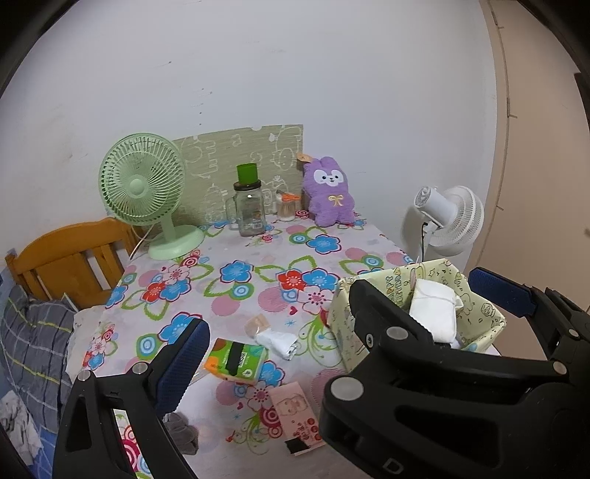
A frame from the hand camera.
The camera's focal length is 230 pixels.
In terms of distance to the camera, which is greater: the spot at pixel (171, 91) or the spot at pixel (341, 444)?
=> the spot at pixel (171, 91)
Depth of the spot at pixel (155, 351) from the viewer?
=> 29.0cm
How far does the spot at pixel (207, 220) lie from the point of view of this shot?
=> 68.7cm
